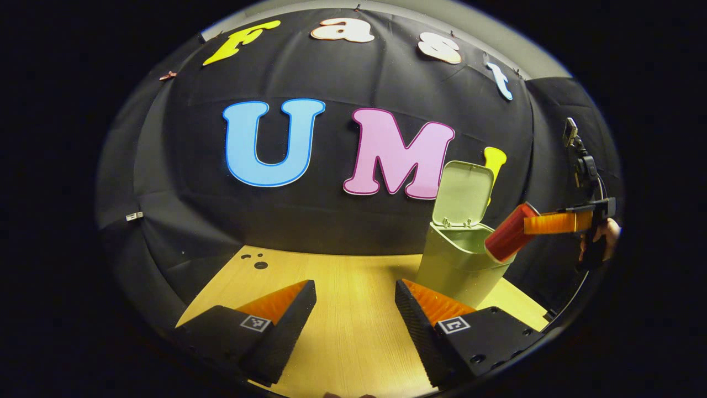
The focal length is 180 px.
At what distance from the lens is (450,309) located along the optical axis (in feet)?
0.27

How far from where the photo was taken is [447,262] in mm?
312

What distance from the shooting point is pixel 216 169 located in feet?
1.39

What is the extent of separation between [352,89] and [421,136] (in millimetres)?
260

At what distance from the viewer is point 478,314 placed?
0.201 ft

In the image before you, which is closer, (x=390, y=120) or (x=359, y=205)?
(x=390, y=120)

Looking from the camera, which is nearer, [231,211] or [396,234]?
[231,211]

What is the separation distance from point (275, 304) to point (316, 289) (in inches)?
17.32

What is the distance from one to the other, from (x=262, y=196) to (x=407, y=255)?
62.7 cm

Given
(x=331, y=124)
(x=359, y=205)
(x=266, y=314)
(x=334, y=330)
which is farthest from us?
(x=359, y=205)

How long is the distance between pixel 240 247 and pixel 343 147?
61.3 centimetres

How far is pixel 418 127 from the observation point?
1.538 ft

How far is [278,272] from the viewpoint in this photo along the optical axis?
20.37 inches

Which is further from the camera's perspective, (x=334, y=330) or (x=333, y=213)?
(x=333, y=213)

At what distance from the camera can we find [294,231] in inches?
22.81

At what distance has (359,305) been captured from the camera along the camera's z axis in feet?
1.37

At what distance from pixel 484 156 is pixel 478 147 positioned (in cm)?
5.4

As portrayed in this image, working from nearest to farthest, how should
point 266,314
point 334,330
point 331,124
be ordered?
point 266,314
point 334,330
point 331,124

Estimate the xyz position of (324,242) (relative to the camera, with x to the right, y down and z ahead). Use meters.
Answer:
(-0.107, 0.158, 0.610)

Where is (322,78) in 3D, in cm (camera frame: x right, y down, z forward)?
(-9.0, -40.2, 37.9)

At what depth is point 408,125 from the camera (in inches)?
18.19

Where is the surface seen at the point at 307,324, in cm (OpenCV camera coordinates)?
(-11.4, 33.6, 32.6)

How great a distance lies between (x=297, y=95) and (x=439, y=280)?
64.7cm
